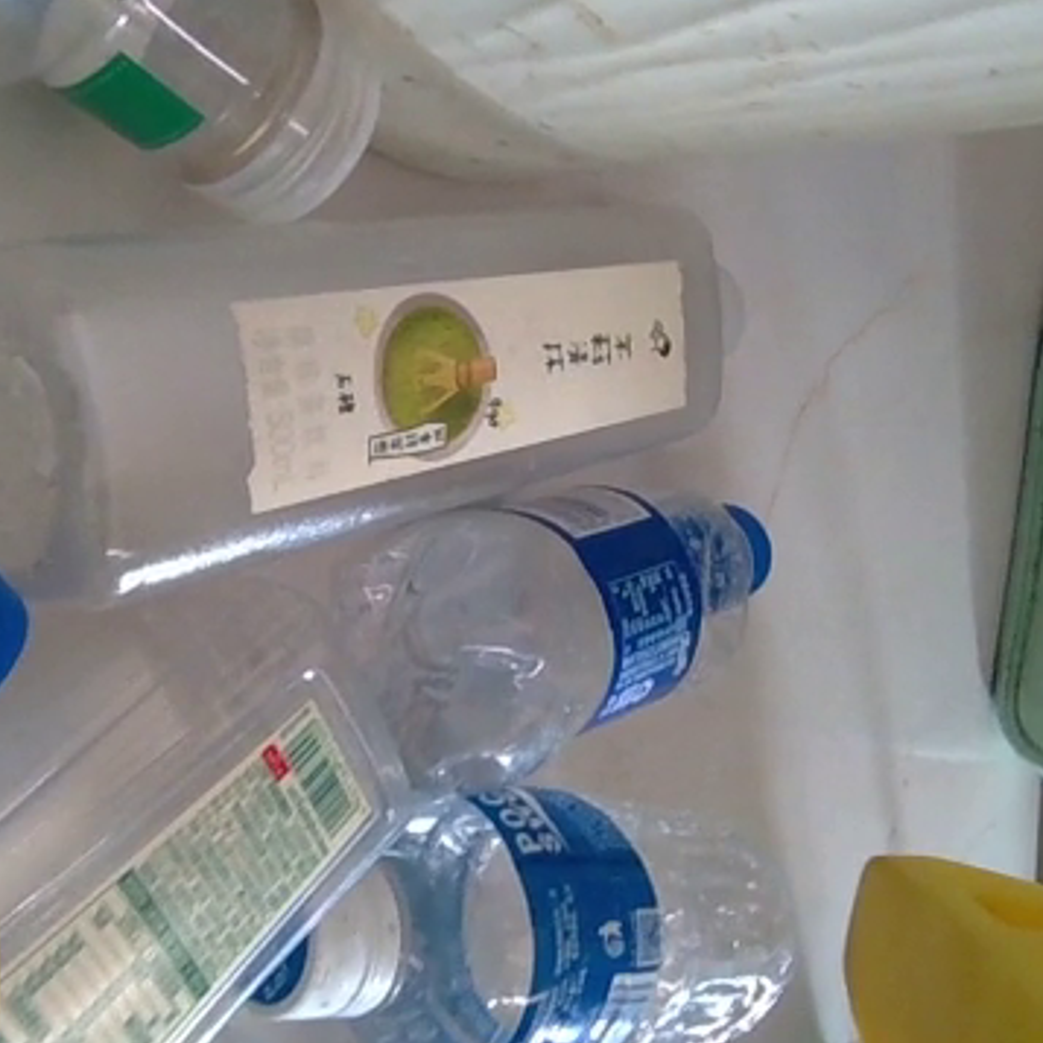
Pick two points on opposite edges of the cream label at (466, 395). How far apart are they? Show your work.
True size ≈ 3.2 cm
Edge pixels: (455, 281), (473, 458)
Size in pixels = √((473 - 455)² + (458 - 281)²) = 178 px
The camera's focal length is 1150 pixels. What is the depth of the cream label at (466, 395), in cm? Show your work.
Depth = focal length · true size / size in pixels = 1150 · 3.2 / 178 = 20.7 cm
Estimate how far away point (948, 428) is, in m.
0.509
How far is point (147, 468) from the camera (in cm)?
16.6
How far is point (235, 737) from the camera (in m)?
0.178
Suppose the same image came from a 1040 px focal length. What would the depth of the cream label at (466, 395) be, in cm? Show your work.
Depth = focal length · true size / size in pixels = 1040 · 3.2 / 178 = 18.7 cm
